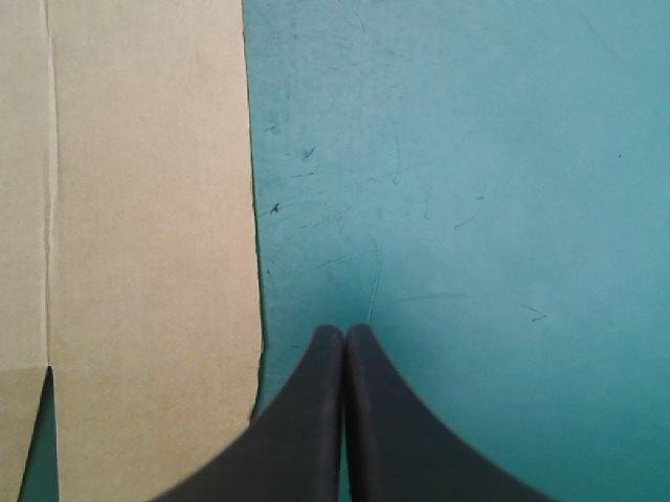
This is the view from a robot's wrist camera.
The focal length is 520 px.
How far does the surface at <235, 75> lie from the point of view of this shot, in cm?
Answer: 26.7 centimetres.
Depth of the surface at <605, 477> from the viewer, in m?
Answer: 0.243 metres.
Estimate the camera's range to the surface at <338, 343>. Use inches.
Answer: 4.2 inches.
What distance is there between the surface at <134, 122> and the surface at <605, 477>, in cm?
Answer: 28.5 centimetres.
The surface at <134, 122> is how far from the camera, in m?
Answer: 0.264 metres.
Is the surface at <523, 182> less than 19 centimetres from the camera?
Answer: No.
